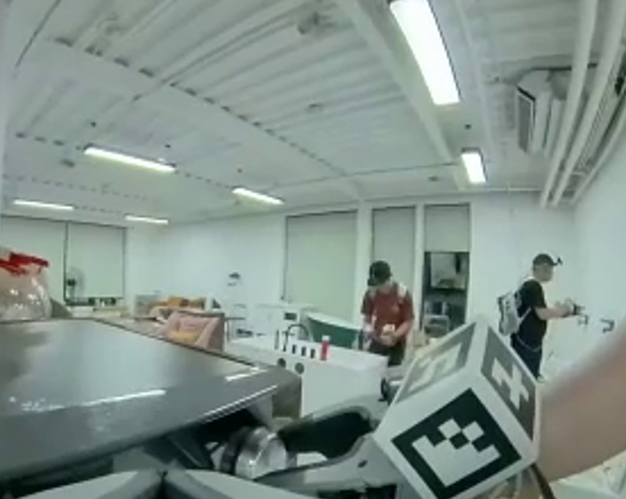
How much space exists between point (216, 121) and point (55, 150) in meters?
2.173

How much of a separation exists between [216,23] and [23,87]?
1762mm

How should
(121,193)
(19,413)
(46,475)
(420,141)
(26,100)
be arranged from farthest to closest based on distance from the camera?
(121,193)
(420,141)
(26,100)
(19,413)
(46,475)

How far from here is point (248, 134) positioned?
3757mm

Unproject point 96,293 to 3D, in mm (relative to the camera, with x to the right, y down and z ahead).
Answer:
(-3394, 653, 4700)

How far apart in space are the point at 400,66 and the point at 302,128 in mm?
1632

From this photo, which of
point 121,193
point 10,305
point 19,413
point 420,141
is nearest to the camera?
point 19,413

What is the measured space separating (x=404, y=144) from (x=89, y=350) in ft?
14.255

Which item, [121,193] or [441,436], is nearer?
[441,436]

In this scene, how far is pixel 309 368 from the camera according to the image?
122.94 inches

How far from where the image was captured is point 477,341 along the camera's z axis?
0.630 feet

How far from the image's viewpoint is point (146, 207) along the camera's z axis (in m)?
4.924

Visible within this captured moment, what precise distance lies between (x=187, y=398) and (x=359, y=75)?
309.2 centimetres

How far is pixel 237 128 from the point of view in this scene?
357.9 cm

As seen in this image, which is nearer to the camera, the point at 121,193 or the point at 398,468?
the point at 398,468

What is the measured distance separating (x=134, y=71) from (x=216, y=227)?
3070 millimetres

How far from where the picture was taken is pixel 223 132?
137.97 inches

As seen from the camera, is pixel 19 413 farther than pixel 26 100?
No

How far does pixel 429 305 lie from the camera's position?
17.349 feet

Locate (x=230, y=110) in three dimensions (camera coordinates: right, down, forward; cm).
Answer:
(-74.3, -142.2, 337.7)

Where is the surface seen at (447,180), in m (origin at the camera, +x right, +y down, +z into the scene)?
(1.824, -0.924, 4.946)

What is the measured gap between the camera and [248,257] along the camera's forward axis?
5179mm

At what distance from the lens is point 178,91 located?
282.7cm
